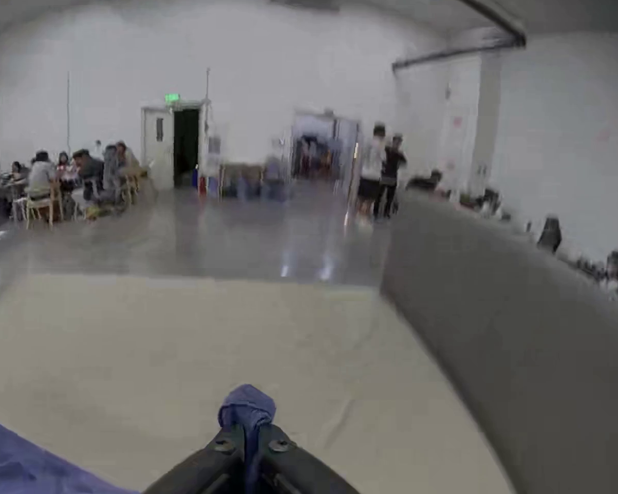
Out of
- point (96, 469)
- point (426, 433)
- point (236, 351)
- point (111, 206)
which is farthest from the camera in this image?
point (111, 206)

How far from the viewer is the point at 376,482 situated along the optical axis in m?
0.495

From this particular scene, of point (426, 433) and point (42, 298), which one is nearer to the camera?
point (426, 433)

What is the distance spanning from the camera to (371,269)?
10.968ft

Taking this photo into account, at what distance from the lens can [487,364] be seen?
71.9cm

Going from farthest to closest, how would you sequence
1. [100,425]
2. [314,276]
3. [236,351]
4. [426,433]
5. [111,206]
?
[111,206] > [314,276] > [236,351] > [426,433] > [100,425]

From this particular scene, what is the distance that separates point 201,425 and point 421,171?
8397 millimetres

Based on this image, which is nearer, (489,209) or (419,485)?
(419,485)

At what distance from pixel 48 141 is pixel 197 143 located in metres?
3.973

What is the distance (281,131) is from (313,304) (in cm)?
626.2

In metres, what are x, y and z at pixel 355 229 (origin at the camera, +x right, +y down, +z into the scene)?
(0.802, -0.313, 5.018)

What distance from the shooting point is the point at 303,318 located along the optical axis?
109.3 cm

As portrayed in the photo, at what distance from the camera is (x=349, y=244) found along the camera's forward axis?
415.5 cm

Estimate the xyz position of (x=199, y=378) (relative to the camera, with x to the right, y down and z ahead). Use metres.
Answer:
(-0.295, 0.359, 0.704)

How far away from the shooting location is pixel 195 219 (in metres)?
4.319

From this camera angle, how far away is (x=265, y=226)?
4.365 metres

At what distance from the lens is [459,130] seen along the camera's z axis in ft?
22.839

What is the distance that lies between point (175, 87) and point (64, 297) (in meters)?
6.526

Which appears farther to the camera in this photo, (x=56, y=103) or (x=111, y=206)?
(x=56, y=103)

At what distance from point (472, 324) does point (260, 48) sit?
7.241 meters

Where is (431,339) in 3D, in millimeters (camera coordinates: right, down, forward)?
(469, 320, 1004)

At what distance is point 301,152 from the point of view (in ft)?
25.005

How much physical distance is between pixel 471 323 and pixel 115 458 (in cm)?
103.3
